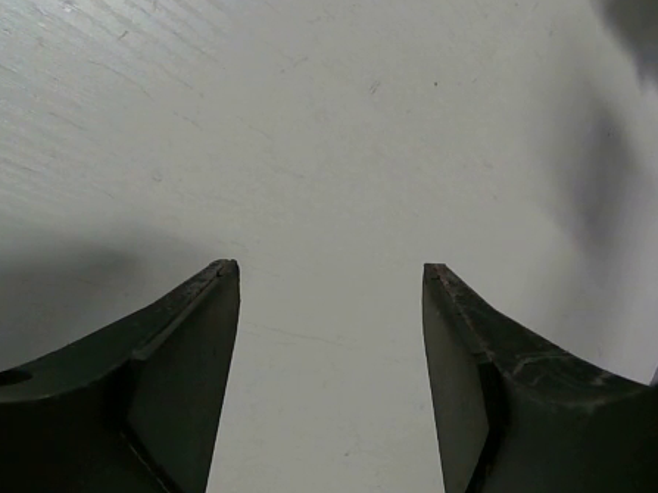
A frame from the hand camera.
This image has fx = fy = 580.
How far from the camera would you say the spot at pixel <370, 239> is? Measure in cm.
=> It's 26.5 cm away.
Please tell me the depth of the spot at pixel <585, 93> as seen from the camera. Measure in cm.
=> Roughly 35.9 cm from the viewpoint.
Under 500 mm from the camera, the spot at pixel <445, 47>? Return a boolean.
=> True
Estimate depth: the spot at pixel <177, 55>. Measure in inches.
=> Roughly 7.0 in.
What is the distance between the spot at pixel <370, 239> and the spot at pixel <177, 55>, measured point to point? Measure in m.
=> 0.124 m or so.
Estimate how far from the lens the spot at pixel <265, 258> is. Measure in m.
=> Estimated at 0.229 m.
